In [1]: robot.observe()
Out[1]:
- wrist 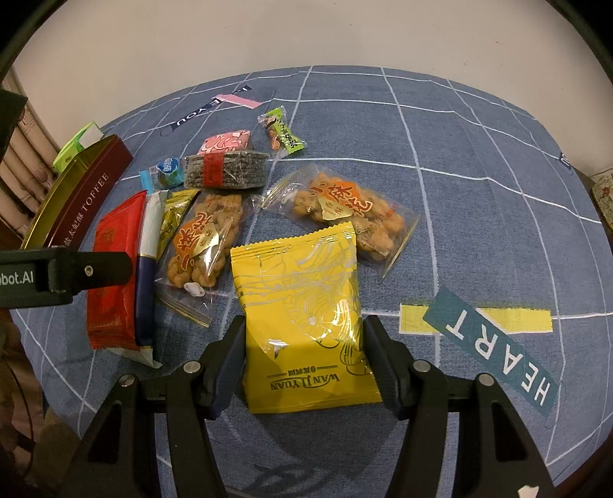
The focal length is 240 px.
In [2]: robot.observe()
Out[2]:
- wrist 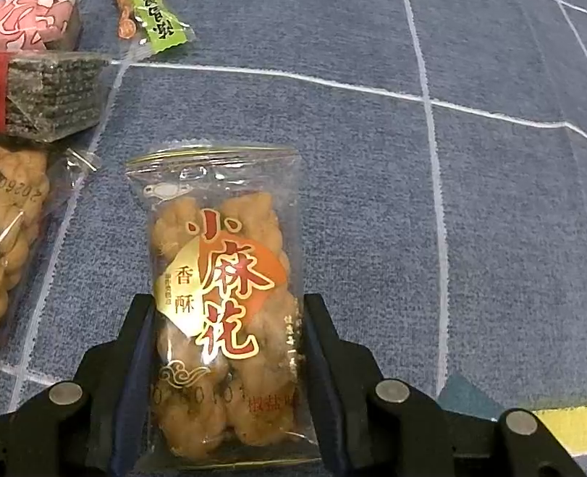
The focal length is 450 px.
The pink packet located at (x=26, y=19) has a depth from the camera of 13.6 centimetres.
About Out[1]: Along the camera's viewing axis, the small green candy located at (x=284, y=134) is 19.5 centimetres out.
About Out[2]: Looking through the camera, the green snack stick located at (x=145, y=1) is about 16.1 centimetres away.
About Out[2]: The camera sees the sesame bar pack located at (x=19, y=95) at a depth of 11.3 centimetres.
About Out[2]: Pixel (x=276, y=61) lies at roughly 17.0 centimetres from the camera.
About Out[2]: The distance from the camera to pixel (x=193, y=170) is 13.5 centimetres.
